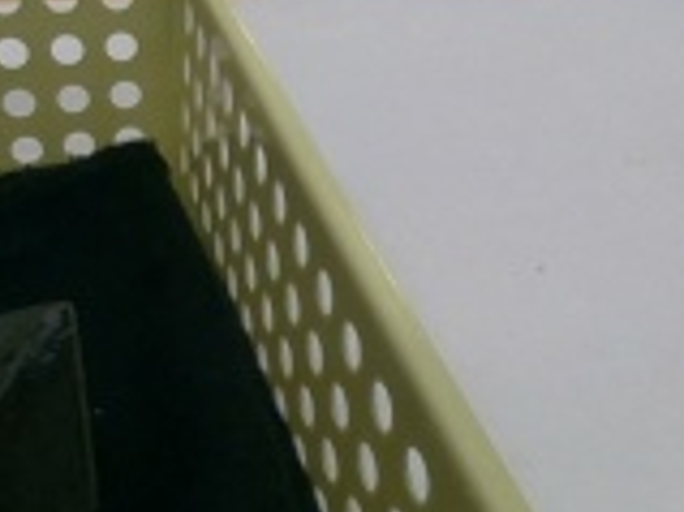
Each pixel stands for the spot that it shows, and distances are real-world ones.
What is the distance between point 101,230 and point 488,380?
0.114 m

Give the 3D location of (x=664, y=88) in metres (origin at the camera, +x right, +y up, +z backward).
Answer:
(0.143, 0.074, -0.405)

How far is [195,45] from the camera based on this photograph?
0.261 meters

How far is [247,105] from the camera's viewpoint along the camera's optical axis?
0.716ft

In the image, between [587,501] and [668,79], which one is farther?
[668,79]

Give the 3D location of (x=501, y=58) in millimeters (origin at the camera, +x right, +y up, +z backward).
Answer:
(72, 88, -415)

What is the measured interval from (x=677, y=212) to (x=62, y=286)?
0.697 feet

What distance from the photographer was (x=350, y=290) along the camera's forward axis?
0.167 metres

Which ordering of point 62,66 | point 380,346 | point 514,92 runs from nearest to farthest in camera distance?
point 380,346 < point 62,66 < point 514,92

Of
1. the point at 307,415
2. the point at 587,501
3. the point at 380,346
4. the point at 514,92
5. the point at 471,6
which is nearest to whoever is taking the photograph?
the point at 380,346

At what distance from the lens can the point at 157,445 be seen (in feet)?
0.667

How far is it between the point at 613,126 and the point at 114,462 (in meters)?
0.255

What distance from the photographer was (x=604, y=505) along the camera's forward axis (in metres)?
0.228

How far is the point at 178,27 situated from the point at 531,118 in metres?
0.161

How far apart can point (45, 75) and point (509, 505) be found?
0.674ft

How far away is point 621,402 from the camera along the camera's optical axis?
10.07 inches

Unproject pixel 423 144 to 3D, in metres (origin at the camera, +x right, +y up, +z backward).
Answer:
(0.032, 0.042, -0.355)

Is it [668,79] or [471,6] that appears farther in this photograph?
[471,6]

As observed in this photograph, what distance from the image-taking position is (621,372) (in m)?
0.265

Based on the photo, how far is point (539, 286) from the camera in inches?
11.57

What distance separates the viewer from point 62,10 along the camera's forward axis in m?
0.271

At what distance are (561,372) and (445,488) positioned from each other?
13.4 cm

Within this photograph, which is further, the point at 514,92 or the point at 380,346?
the point at 514,92
